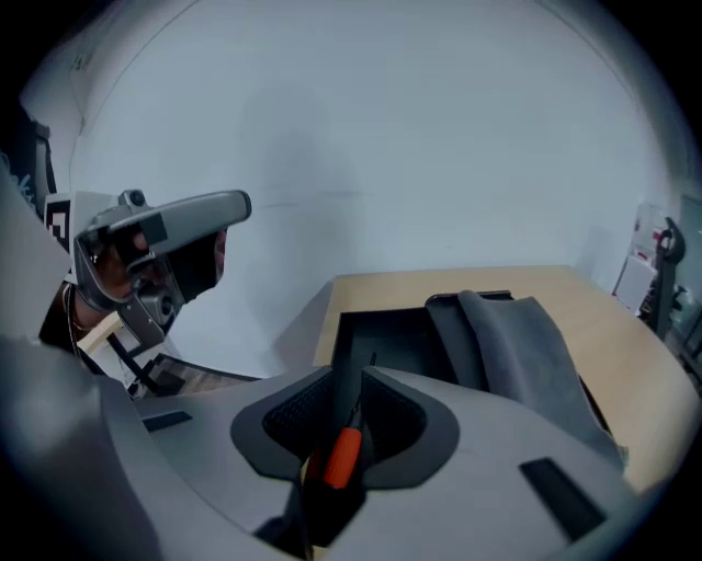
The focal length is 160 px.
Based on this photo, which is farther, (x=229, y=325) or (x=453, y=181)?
(x=229, y=325)

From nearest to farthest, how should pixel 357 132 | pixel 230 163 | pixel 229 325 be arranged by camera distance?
1. pixel 357 132
2. pixel 230 163
3. pixel 229 325

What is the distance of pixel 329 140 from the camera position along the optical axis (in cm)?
34.1

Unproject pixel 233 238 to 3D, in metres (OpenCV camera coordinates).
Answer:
(-0.411, -0.151, 0.499)

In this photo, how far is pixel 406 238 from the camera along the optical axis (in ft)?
1.479

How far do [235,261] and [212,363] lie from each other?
1055 mm

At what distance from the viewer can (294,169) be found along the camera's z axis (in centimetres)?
38.3

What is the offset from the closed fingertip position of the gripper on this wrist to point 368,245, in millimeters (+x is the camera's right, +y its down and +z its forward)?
(58, -157, 369)

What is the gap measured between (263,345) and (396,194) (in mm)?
866

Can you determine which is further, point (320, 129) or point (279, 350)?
point (279, 350)

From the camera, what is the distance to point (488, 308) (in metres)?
0.148

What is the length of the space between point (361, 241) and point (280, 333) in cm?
54.0

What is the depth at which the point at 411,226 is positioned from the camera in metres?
0.432

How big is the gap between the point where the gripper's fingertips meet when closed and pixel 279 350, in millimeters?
795

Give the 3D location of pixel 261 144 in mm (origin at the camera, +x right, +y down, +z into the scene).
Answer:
(-246, -381, 347)

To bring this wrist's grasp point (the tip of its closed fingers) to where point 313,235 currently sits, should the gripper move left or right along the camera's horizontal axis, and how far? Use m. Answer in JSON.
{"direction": "left", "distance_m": 0.104}

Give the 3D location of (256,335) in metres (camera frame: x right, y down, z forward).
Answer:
(-0.463, 0.267, 0.727)

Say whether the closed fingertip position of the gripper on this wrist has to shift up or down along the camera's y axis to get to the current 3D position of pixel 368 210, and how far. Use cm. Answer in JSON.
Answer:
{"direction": "up", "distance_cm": 24.4}

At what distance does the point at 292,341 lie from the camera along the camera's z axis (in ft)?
2.342

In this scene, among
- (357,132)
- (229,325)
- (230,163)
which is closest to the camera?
(357,132)

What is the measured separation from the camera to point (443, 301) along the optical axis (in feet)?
0.637

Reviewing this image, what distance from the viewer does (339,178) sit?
15.31 inches

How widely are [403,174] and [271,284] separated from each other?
548mm

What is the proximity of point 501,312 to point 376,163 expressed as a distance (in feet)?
1.340

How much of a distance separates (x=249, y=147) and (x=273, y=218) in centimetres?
22.6

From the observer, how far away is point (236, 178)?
39.7cm
